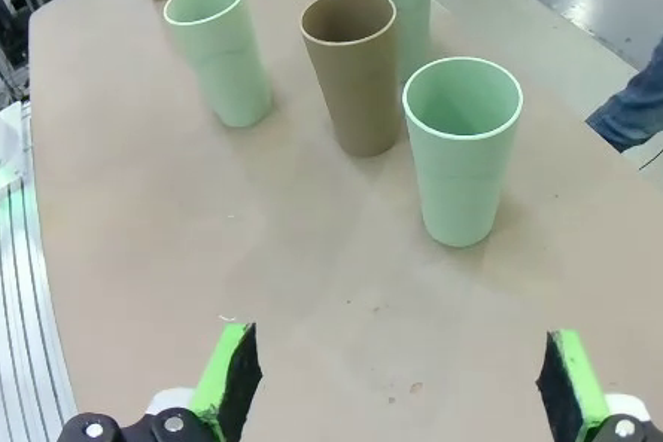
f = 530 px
When the mint cup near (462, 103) is dragged toward the photo's centre, which side of it trails, left or right?
(a) left
(b) right
=> b
Once the photo is flipped left to right, which side of the frame holds the mint cup, left or right?
(a) right
(b) left
=> b
